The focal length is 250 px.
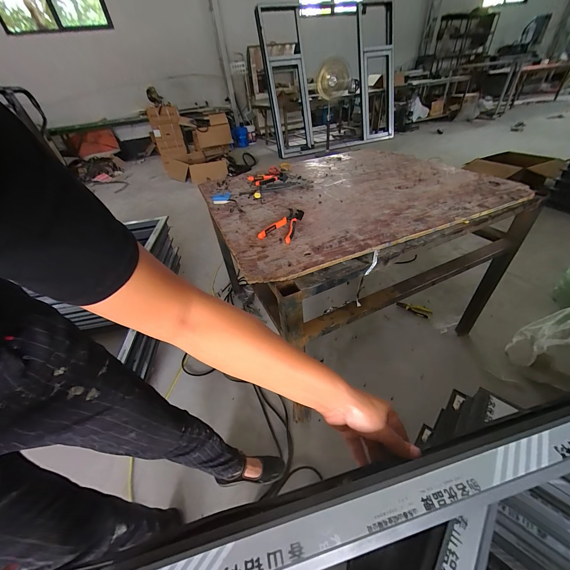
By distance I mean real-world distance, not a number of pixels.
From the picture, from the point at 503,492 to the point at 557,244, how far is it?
215.3 centimetres

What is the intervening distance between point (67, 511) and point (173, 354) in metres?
0.90

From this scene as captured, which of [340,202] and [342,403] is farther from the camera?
[340,202]

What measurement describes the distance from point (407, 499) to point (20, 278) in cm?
38.0

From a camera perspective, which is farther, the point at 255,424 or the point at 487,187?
the point at 255,424

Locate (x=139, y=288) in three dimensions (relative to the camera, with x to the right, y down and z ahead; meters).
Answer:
(-0.138, 0.003, 0.234)

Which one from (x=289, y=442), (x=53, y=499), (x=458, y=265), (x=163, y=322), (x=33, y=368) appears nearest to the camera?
(x=163, y=322)

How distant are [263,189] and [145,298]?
0.92m

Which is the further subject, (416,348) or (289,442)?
(416,348)

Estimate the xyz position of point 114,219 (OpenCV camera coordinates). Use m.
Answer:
(-0.156, -0.059, 0.225)

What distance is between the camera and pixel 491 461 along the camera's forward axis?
249 millimetres

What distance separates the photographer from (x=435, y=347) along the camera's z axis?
122.9cm

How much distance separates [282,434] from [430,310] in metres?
1.04

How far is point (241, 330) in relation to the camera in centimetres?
31.1

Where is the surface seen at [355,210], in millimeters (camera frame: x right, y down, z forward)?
(236, -250, 822)

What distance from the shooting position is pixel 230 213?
35.23 inches

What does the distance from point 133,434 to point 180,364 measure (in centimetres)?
84.0

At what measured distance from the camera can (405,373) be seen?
1.22 m

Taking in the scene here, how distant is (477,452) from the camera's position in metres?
0.26

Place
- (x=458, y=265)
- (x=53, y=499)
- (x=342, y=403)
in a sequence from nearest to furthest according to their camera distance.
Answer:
(x=342, y=403)
(x=53, y=499)
(x=458, y=265)

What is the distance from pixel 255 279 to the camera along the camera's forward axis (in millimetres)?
582

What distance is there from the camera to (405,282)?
0.80 meters

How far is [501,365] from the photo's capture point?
1.07 m
